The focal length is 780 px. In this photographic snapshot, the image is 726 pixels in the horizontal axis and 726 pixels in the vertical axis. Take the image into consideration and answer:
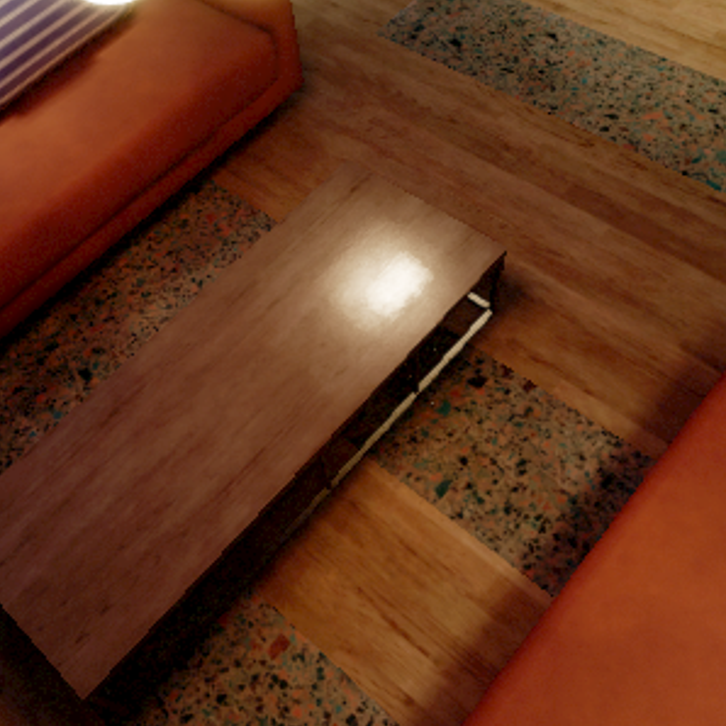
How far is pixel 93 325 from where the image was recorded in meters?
2.61

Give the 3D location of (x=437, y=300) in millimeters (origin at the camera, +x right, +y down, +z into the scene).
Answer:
(199, -173, 2194)

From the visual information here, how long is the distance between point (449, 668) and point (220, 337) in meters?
1.06

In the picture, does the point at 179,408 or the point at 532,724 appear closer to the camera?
the point at 532,724

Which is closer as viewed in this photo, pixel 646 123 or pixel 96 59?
pixel 96 59

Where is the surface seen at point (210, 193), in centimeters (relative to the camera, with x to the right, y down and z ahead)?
(-58, -64, 289)

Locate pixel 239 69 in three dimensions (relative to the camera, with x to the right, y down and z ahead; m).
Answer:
(-0.42, -0.99, 2.59)

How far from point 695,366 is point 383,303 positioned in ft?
3.18

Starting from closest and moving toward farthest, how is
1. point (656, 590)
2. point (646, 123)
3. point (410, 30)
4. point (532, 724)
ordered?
1. point (532, 724)
2. point (656, 590)
3. point (646, 123)
4. point (410, 30)

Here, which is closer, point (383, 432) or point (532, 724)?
point (532, 724)

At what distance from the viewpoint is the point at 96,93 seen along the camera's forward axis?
2.52 metres

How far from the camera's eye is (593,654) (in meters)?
1.57

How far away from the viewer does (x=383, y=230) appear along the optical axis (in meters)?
2.34

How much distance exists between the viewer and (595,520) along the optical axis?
2.18 metres

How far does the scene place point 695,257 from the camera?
2615mm

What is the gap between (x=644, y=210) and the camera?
2.73 metres

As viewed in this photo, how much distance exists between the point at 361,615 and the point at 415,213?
117 centimetres

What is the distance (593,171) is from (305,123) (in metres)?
1.09

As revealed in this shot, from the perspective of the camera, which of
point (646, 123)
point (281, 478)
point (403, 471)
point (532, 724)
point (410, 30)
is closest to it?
point (532, 724)

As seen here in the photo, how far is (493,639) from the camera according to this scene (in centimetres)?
203

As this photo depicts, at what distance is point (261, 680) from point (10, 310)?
4.53ft

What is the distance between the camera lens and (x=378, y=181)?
2437 millimetres

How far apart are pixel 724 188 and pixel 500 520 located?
144 centimetres
